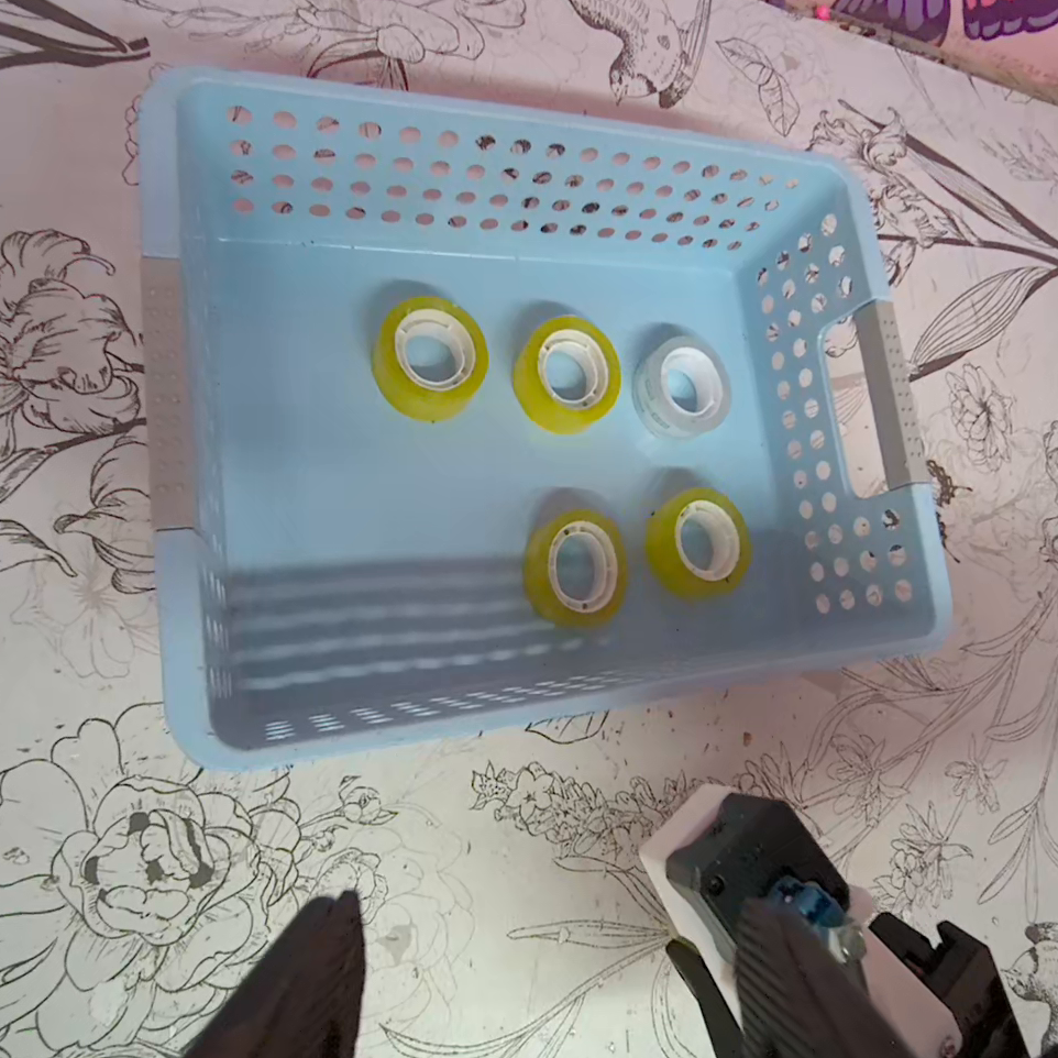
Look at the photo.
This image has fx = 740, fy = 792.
- Moving the light blue plastic basket seen at <352, 629> the least distance sideways to touch a side border, which border, right or left, would it touch?
- left
- Tap the colourless tape roll seen at <682, 386> on its left side, camera view. Does the colourless tape roll seen at <682, 386> end up closer or farther, relative to the yellow roll seen at <432, 395>?
- farther
- With x increasing rightward in the image, would sorting the list [the yellow roll seen at <432, 395>, the colourless tape roll seen at <682, 386>] by descending x leave it unchanged?
- no
